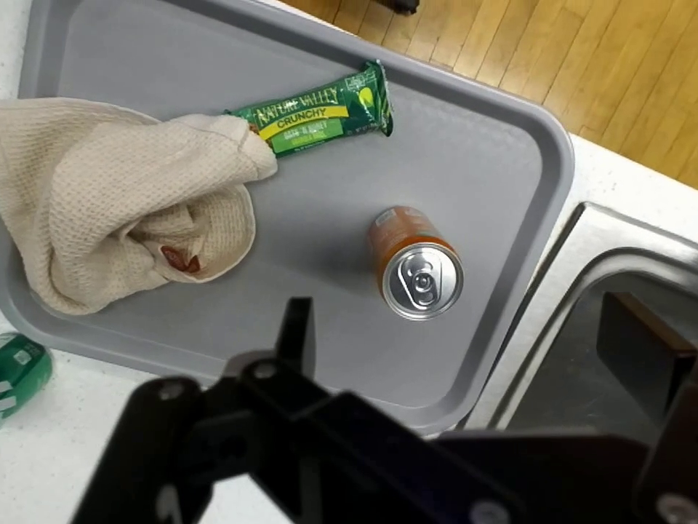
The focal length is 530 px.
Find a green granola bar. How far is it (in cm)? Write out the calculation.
Position in the image: (323, 113)
Edges: (262, 139), (388, 95)
Span in pixels = √((388 − 262)² + (139 − 95)²) = 133 px
Actual span ≈ 9.9 cm
Distance = focal length × actual span / span in pixels = 530 × 9.9 / 133 = 39.5 cm
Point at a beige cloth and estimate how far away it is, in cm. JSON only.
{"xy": [105, 190], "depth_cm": 33.6}
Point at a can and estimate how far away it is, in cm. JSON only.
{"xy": [422, 279], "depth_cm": 34.2}
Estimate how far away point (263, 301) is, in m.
0.45
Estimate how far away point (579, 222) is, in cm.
44.8
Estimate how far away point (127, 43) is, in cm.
38.6
